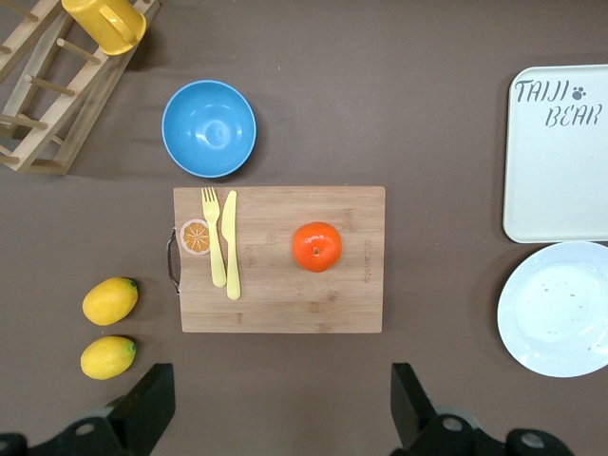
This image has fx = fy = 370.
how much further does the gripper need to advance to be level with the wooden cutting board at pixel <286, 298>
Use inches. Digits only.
16.7
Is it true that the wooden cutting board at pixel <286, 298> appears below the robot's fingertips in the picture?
no
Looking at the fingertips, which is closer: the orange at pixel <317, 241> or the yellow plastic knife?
orange
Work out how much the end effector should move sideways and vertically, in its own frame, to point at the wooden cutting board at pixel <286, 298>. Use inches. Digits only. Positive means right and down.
[-0.9, 3.3]
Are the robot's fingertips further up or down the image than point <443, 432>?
up
